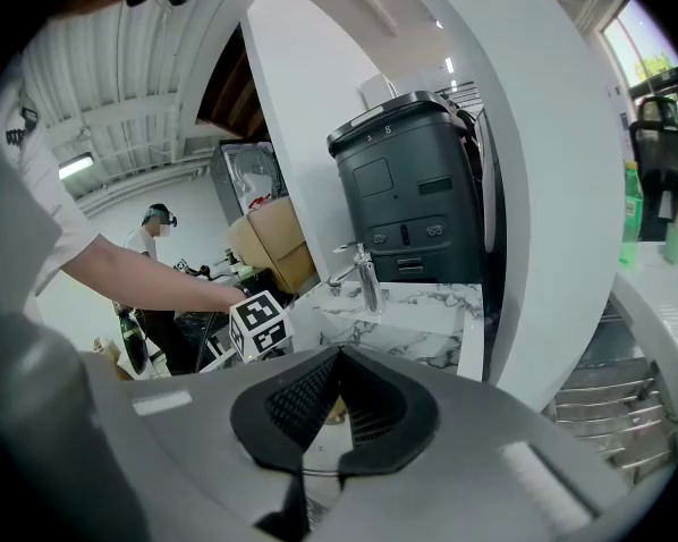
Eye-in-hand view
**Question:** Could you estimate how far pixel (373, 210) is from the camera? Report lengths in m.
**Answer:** 0.686 metres

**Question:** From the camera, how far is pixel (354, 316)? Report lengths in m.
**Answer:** 0.412 metres

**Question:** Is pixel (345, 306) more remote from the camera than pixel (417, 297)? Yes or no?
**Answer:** yes

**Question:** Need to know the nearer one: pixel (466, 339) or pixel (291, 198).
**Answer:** pixel (466, 339)

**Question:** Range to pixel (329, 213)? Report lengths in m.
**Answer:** 0.916 metres

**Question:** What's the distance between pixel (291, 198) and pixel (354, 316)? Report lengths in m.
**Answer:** 0.711 metres

